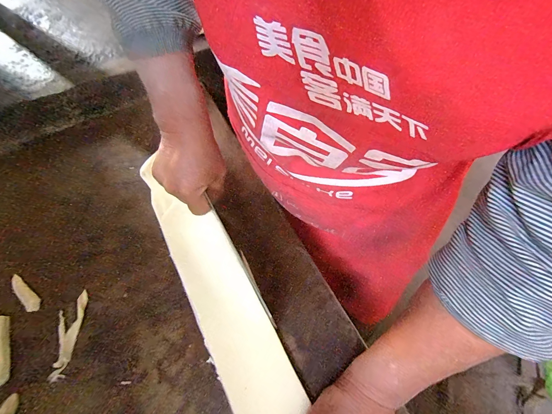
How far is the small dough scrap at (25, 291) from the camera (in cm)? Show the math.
Edge pixels: (13, 275), (37, 311)
Actual size ≈ 5.6 cm
Size in pixels = √((37 - 13)² + (311 - 275)²) = 43 px
Focal length ≈ 280 px
Distance = focal length × actual size / size in pixels = 280 × 5.6 / 43 = 36.5 cm
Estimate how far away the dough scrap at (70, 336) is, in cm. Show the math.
Edge pixels: (83, 290), (59, 379)
Actual size ≈ 11.0 cm
Size in pixels = √((83 - 59)² + (379 - 290)²) = 92 px
Distance = focal length × actual size / size in pixels = 280 × 11.0 / 92 = 33.5 cm
